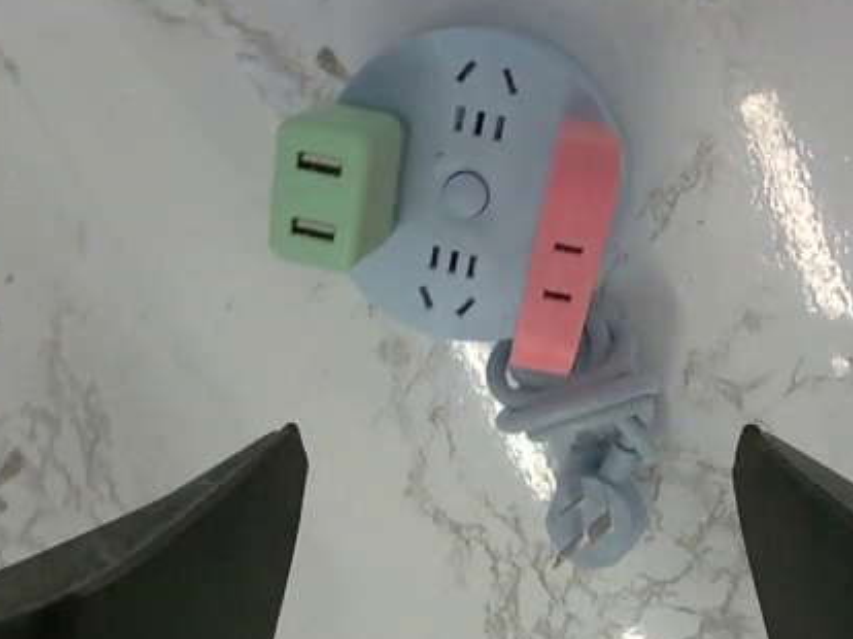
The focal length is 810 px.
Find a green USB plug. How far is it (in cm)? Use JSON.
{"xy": [336, 151], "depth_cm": 20.9}
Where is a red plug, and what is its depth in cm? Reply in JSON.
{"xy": [569, 244], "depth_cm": 19.9}
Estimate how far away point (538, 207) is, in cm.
25.4
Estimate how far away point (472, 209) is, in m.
0.256
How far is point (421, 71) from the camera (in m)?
0.244
